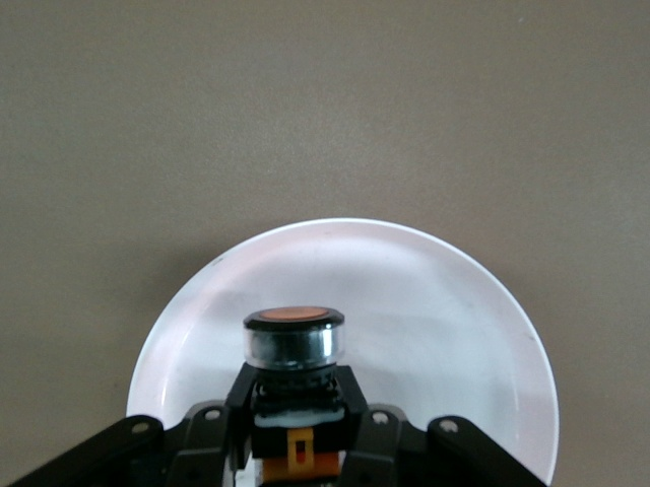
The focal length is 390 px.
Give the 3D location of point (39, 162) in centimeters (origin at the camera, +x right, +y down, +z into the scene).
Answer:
(-13.0, -3.7, 17.6)

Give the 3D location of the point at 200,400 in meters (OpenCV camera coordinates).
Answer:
(-0.058, 0.071, 0.179)

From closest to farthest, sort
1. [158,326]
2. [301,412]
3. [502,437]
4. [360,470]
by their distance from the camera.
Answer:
1. [360,470]
2. [301,412]
3. [158,326]
4. [502,437]

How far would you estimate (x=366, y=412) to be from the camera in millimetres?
118

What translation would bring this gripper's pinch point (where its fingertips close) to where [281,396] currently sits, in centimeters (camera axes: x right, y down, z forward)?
(-0.4, -1.1, -3.8)

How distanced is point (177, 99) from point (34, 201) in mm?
80

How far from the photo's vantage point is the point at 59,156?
17.6cm

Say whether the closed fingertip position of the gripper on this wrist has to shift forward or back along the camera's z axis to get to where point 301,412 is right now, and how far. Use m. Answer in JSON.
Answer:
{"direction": "back", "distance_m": 0.043}

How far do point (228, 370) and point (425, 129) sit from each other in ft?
0.466

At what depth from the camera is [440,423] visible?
110mm

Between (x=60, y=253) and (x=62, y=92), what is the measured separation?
0.237 ft

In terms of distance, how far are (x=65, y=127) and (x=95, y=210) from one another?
0.039m

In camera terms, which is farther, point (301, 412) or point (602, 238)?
point (602, 238)

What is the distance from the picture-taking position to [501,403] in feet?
0.601

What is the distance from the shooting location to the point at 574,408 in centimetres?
18.8

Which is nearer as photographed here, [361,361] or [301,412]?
[301,412]

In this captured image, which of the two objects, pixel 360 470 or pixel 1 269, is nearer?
pixel 360 470

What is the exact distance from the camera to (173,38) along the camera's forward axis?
0.568 feet

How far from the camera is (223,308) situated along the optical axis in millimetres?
176

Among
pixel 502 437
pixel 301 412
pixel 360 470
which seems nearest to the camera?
pixel 360 470

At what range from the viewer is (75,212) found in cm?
17.8

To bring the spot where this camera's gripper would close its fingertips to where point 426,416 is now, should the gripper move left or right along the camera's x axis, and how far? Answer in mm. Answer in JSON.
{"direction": "right", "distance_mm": 57}

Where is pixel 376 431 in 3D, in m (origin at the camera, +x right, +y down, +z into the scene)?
(0.014, 0.052, 0.110)

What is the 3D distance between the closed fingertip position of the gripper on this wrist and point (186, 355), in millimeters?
55

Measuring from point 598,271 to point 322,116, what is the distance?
14.8 centimetres

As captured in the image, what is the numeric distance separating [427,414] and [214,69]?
0.612 ft

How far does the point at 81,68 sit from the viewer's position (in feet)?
0.569
